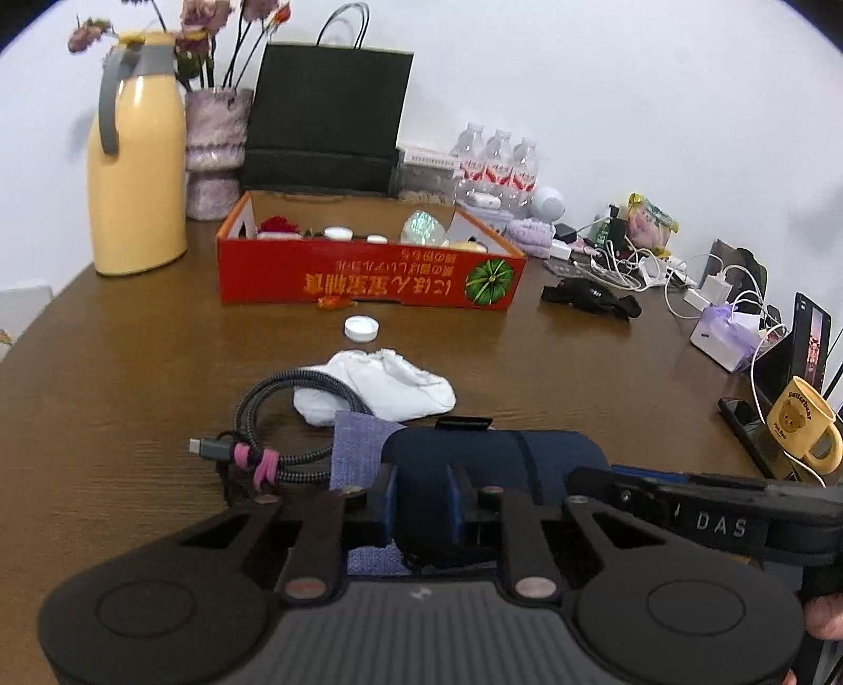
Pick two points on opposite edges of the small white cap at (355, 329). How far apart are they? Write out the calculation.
Real span ≈ 3.1 cm
Endpoints: (343, 328), (378, 331)
Apparent span = √((378 - 343)² + (331 - 328)²) = 35 px
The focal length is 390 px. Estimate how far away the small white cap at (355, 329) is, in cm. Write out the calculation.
Depth = focal length × real span / apparent span = 390 × 3.1 / 35 = 34.5 cm
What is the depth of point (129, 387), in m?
0.238
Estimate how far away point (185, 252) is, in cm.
44.5
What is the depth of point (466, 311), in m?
0.432
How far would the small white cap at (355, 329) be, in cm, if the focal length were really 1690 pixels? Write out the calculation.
Depth = focal length × real span / apparent span = 1690 × 3.1 / 35 = 149.7 cm
